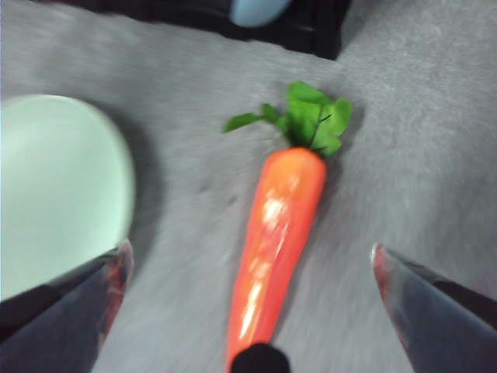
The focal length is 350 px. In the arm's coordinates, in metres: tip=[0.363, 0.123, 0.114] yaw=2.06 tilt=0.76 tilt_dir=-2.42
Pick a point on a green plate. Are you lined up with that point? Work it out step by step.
Green plate: at (67, 175)
Where the gripper would land if lowered vertically: (279, 274)
Error right in the picture ≈ -0.173 m
Error up in the picture ≈ 0.083 m
Picture right, in the arm's axes = (cos(yaw), sin(yaw)) = (cos(2.06), sin(2.06)) = (-0.470, 0.883)
Picture up, in the arm's axes = (-sin(yaw), cos(yaw)) = (-0.883, -0.470)
Move = error right × picture right + error up × picture up = -0.173 × (-0.470, 0.883) + 0.083 × (-0.883, -0.470) = (0.008, -0.192) m
Goal = tip + move = (0.363, 0.123) + (0.008, -0.192) = (0.371, -0.069) m
Distance to move = √(0.008² + (-0.192)²) = 0.192 m
Lined up (within 0.02 m)? 0.192 ≥ 0.02, so no
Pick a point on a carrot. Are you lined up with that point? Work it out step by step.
Carrot: at (289, 190)
Where the gripper would land if lowered vertically: (279, 274)
Error right in the picture ≈ 0.007 m
Error up in the picture ≈ 0.046 m
Picture right, in the arm's axes = (cos(yaw), sin(yaw)) = (cos(2.06), sin(2.06)) = (-0.470, 0.883)
Picture up, in the arm's axes = (-sin(yaw), cos(yaw)) = (-0.883, -0.470)
Move = error right × picture right + error up × picture up = 0.007 × (-0.470, 0.883) + 0.046 × (-0.883, -0.470) = (-0.044, -0.015) m
Goal = tip + move = (0.363, 0.123) + (-0.044, -0.015) = (0.319, 0.108) m
Distance to move = √((-0.044)² + (-0.015)²) = 0.046 m
Lined up (within 0.02 m)? 0.046 ≥ 0.02, so no
